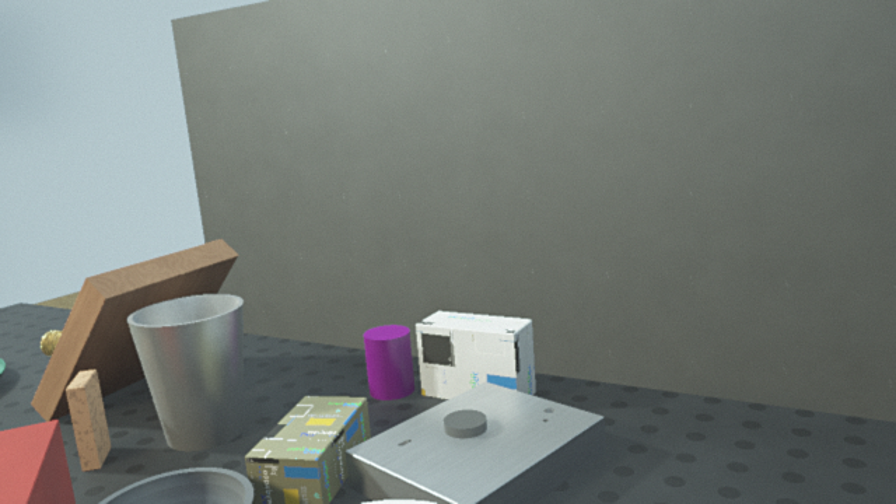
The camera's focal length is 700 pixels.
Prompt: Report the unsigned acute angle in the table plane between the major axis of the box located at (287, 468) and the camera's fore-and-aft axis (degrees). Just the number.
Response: 14

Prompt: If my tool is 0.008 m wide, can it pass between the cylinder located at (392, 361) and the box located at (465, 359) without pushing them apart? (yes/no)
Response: Yes.

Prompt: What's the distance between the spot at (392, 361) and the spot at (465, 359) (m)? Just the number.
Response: 0.062

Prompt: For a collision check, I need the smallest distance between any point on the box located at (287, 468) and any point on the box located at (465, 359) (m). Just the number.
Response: 0.083

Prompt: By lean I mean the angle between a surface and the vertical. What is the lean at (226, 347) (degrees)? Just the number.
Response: 7

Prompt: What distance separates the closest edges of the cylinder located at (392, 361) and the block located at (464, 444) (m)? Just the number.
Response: 0.075

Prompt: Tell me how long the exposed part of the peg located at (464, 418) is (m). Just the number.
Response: 0.007

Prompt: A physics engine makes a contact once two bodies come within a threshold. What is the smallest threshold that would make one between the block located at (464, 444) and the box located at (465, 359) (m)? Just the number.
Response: 0.010

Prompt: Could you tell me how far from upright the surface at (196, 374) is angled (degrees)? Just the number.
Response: 7

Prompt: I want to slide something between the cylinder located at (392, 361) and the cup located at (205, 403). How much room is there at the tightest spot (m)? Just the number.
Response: 0.095

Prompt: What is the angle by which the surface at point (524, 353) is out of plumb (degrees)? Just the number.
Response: 0

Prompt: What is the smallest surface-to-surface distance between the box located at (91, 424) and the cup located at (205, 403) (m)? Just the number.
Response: 0.033

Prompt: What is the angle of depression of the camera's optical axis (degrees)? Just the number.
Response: 12

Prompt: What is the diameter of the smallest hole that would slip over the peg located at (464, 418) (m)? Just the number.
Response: 0.028

